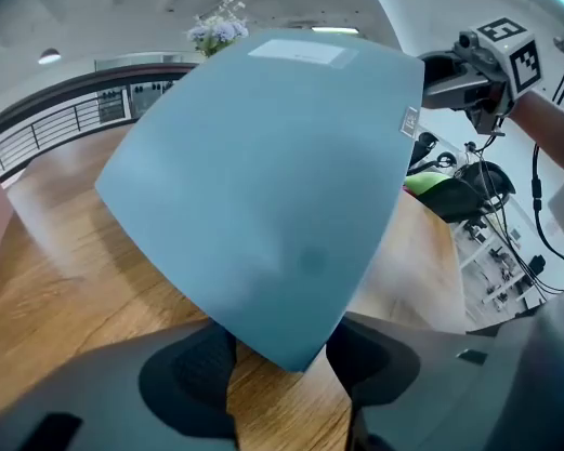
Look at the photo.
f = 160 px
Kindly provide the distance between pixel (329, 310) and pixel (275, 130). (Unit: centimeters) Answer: 9.6 centimeters
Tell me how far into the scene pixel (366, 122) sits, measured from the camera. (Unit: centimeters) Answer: 8.1 centimeters
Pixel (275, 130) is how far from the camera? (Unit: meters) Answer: 0.084 meters
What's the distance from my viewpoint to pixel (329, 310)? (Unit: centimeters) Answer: 6.6 centimeters
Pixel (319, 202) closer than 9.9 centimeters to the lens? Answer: yes
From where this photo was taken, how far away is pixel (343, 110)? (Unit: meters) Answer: 0.084 meters
